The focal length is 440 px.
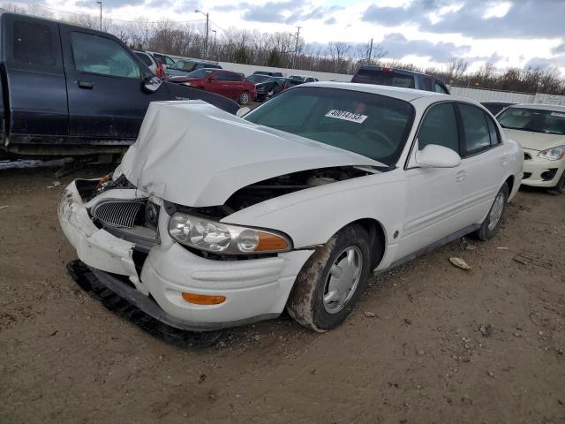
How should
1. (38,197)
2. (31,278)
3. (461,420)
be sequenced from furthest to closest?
1. (38,197)
2. (31,278)
3. (461,420)

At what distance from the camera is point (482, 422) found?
2.22 m

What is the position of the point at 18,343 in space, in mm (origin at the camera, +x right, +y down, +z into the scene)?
(-1467, 727, 2449)

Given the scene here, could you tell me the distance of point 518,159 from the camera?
16.1 feet

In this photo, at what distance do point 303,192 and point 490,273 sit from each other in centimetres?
248

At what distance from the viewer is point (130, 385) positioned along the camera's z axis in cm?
224

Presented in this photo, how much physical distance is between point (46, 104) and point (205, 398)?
3.91 metres

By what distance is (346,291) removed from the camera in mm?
2891

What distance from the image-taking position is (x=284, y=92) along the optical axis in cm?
416

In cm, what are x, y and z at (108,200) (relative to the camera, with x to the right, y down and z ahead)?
(-111, -8, 281)

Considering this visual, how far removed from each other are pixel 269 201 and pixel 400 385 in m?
1.24

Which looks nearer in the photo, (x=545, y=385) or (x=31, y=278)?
(x=545, y=385)

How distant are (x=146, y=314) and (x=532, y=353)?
245 cm

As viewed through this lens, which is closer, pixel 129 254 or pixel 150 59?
pixel 129 254

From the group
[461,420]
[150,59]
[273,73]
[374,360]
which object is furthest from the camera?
[273,73]

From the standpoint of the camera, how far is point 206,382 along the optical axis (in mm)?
2320

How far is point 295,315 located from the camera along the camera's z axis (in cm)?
270

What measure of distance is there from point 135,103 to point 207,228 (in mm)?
3858

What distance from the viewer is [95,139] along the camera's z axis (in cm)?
520

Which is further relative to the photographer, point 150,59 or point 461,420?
point 150,59

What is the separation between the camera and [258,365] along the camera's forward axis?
251cm

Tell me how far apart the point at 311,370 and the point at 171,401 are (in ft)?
2.53

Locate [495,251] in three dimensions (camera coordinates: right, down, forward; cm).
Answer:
(224, 41, 464)
